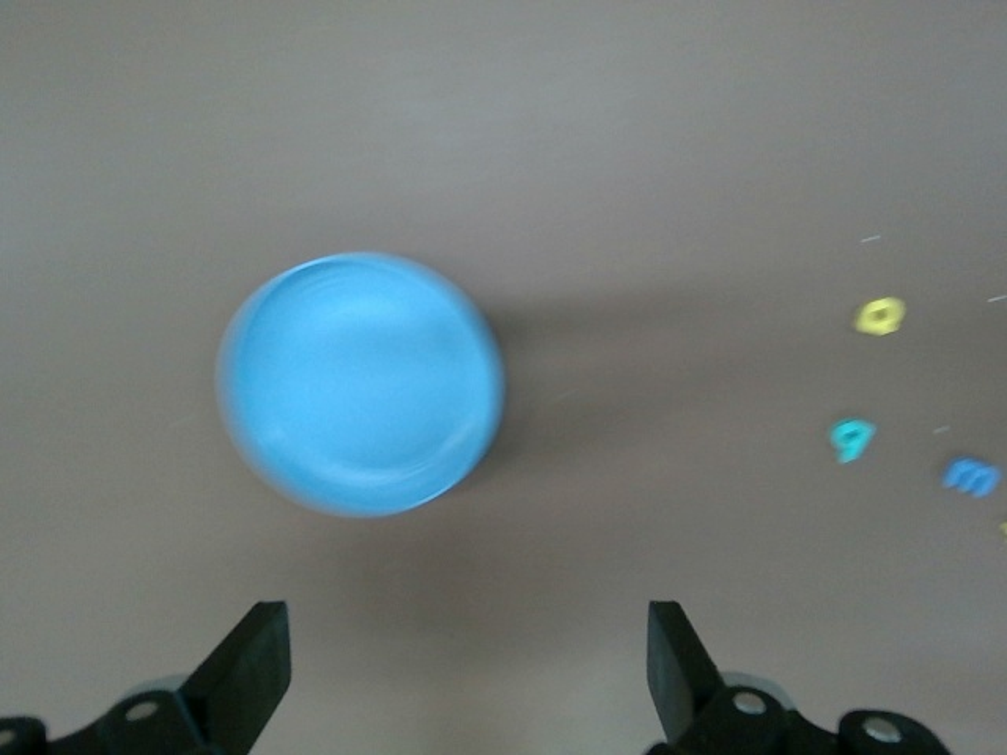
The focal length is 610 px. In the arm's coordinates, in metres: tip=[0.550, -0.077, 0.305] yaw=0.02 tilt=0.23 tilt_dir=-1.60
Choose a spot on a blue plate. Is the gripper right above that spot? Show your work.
Blue plate: at (364, 386)
Spot straight below the gripper: (498, 338)
Error right in the image ≈ -0.103 m
Error up in the image ≈ -0.033 m
Image right, in the arm's axes = (cos(yaw), sin(yaw)) = (cos(0.02), sin(0.02)) = (1.000, 0.020)
Image up, in the arm's axes = (-sin(yaw), cos(yaw)) = (-0.020, 1.000)
Move = error right * image right + error up * image up = -0.103 * (1.000, 0.020) + (-0.033) * (-0.020, 1.000) = (-0.102, -0.035) m
Goal = tip + move = (0.550, -0.077) + (-0.102, -0.035) = (0.448, -0.112) m
Length of the move = sqrt((-0.102)^2 + (-0.035)^2) = 0.108 m
Lined up (within 0.02 m)? 0.108 >= 0.02, so no
